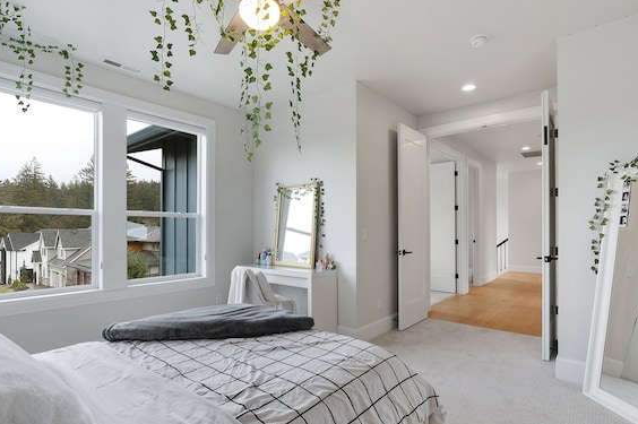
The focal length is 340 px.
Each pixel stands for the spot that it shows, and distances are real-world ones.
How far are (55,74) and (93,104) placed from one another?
34 cm

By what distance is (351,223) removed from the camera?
11.8 feet

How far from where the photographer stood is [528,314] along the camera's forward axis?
4550 millimetres

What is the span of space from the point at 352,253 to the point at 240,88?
2.16 metres

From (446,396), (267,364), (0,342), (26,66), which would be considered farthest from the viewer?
(26,66)

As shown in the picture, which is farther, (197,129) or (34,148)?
(197,129)

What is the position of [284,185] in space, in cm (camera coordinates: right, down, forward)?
(-42, -32, 423)

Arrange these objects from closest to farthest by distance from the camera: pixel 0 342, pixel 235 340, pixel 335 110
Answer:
pixel 0 342
pixel 235 340
pixel 335 110

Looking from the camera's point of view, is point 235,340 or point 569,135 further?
point 569,135

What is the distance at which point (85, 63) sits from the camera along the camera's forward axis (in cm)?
322

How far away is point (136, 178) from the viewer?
3.64m

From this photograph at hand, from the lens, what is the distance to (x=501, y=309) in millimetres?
4890

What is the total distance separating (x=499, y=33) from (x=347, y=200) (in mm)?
1964

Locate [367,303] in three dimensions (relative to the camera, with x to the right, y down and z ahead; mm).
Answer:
(533, 1008, 3679)

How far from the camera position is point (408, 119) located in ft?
14.9

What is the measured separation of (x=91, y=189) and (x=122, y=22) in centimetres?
155

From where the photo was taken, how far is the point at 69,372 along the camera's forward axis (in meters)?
1.35

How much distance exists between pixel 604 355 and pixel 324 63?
10.6ft

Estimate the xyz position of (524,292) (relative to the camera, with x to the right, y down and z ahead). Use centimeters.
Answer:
(381, 149, 609)

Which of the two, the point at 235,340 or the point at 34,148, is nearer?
the point at 235,340

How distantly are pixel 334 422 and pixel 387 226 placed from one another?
2992 mm

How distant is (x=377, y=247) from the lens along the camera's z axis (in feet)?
12.7

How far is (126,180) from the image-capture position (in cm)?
347
